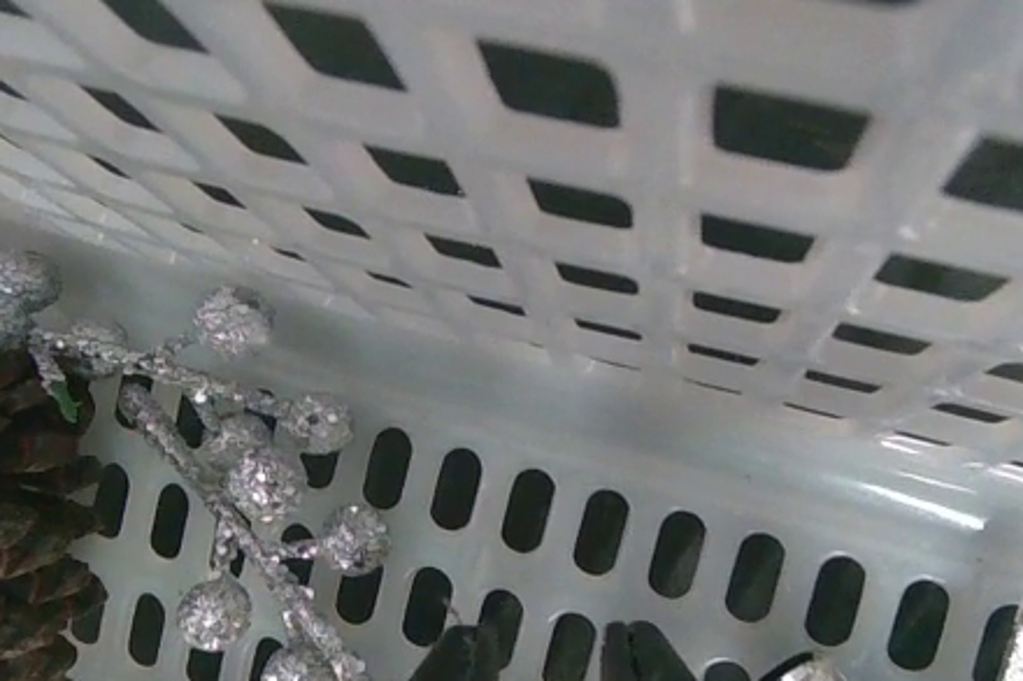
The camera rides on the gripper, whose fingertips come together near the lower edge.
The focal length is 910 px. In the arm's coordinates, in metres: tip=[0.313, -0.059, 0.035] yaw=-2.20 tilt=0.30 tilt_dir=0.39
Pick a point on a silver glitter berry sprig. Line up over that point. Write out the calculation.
Silver glitter berry sprig: pixel (249, 484)
Going straight down, the gripper lands at: (593, 567)
Gap right in the image: about -0.043 m
Gap up in the image: about 0.010 m
Image right, in the arm's axes = (cos(yaw), sin(yaw)) = (cos(-2.20), sin(-2.20)) = (-0.589, -0.808)
Image up, in the arm's axes = (-sin(yaw), cos(yaw)) = (0.808, -0.589)
Move = gap right * image right + gap up * image up = -0.043 * (-0.589, -0.808) + 0.010 * (0.808, -0.589) = (0.033, 0.029) m
New position = tip + move = (0.313, -0.059) + (0.033, 0.029) = (0.346, -0.030) m
Distance to move = sqrt(0.033^2 + 0.029^2) = 0.044 m
Lined up to begin with (within 0.02 m)? 0.044 >= 0.02, so no
